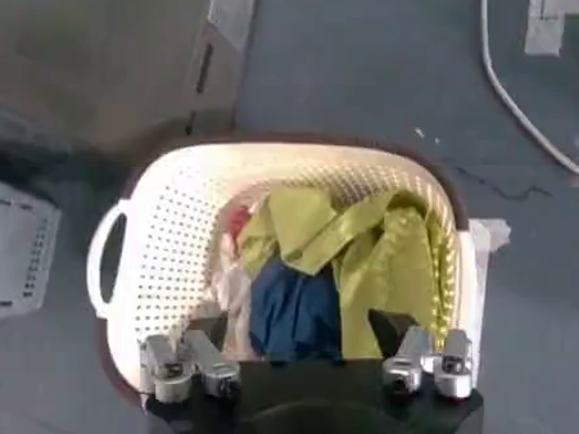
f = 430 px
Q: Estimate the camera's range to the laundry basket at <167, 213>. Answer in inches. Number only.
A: 21.2
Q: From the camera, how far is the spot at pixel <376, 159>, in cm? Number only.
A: 41.3
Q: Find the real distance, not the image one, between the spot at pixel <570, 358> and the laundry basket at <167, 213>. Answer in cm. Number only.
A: 50.4
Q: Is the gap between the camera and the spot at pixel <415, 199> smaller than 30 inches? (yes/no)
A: Yes.
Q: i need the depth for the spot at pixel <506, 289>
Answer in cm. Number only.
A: 51.2
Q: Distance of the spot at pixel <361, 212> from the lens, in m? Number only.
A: 0.484
